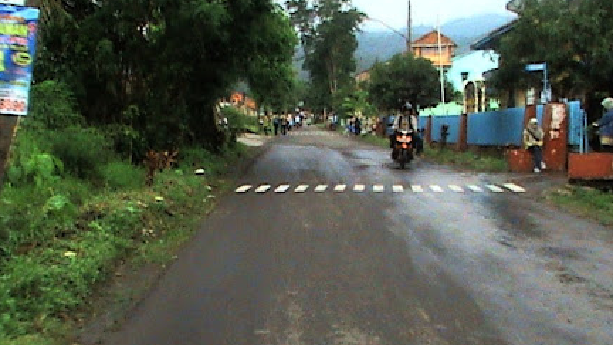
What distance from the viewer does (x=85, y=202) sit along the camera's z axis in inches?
380

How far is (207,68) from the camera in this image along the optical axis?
63.5 feet

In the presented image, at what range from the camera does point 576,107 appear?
19.4m

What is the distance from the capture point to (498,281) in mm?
7250

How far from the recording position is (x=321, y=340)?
5423mm

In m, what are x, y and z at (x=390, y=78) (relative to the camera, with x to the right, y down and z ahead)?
(4.92, -5.49, 45.38)

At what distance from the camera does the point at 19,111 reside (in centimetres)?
443

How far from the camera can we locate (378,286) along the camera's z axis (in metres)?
7.03

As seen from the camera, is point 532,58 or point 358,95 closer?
point 532,58

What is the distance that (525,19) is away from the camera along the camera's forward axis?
65.5 ft

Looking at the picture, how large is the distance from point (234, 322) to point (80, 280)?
1.57 m

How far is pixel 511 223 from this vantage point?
35.9 feet

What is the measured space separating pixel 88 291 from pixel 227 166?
1470 cm

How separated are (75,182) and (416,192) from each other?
684 cm

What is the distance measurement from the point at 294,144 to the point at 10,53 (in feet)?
117

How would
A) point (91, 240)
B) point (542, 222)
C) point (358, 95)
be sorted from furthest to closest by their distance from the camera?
point (358, 95), point (542, 222), point (91, 240)

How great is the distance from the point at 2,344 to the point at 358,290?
3157 millimetres

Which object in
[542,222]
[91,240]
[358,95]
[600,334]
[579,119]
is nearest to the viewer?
[600,334]

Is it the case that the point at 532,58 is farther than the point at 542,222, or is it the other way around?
the point at 532,58

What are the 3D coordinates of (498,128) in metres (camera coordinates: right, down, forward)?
(6.02, -1.38, 24.54)

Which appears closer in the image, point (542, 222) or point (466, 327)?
point (466, 327)

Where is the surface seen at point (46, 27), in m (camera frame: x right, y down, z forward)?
(-4.80, -2.67, 13.91)

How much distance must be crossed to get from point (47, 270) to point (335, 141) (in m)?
39.5
